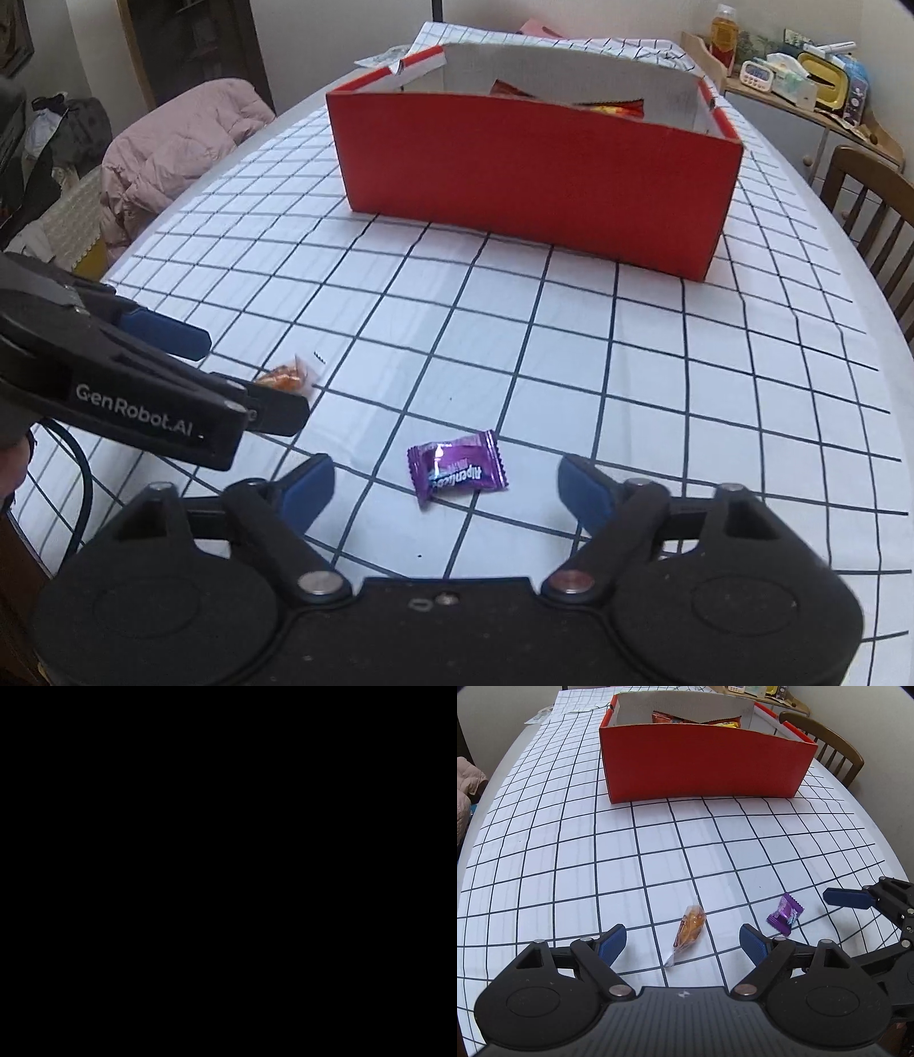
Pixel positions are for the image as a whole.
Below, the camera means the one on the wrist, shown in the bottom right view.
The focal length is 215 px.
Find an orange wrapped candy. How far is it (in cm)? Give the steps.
Location: (690, 924)
Endpoints: (672, 966), (700, 905)
Apparent size = sqrt((700 - 672)^2 + (966 - 905)^2) = 67 px
Real size ≈ 5.7 cm
Distance from the camera = focal length * real size / apparent size = 215 * 5.7 / 67 = 18.3 cm
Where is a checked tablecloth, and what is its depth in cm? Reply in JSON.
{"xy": [557, 857], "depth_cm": 21.0}
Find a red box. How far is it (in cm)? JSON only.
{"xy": [703, 763], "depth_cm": 22.7}
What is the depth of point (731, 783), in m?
0.262
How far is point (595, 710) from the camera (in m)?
0.492
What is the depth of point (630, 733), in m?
0.176
